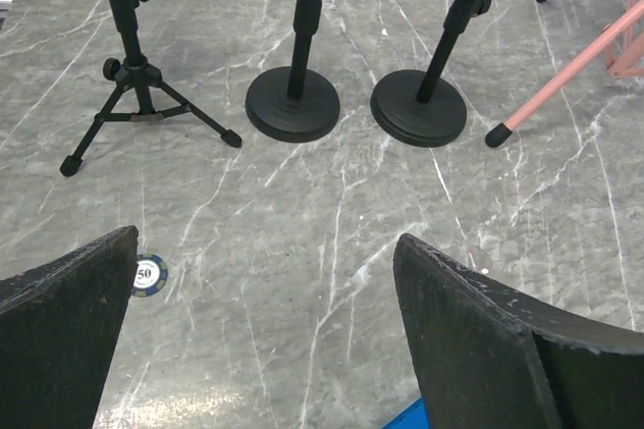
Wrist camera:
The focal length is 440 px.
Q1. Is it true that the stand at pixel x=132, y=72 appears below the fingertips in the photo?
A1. no

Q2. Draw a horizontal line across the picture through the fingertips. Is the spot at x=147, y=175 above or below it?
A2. above

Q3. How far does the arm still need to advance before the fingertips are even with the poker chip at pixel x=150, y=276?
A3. 4.0 inches

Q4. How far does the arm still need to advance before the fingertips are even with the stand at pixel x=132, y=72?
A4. 10.4 inches

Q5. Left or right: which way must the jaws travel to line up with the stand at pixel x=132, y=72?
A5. left

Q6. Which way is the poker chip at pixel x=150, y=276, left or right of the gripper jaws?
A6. left

